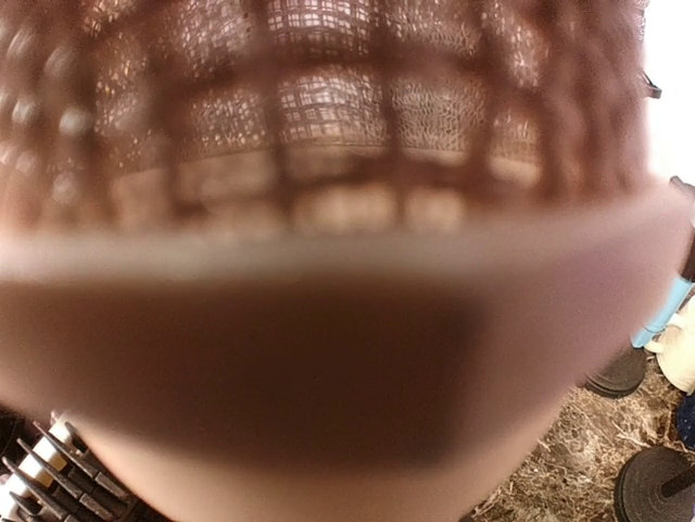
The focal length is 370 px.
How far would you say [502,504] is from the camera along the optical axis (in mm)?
277

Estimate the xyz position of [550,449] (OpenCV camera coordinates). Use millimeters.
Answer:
(218, 192, 306)

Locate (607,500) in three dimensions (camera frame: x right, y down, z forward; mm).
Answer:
(270, 238, 249)

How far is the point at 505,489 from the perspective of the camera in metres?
0.29

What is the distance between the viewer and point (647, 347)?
0.35 metres

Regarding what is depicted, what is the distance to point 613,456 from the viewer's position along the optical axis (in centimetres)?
28.1

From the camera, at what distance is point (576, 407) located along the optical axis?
33.1cm

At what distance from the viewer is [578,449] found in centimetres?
29.8

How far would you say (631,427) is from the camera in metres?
0.30

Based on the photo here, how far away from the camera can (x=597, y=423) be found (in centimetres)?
31.1

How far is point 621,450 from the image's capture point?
28.1 centimetres
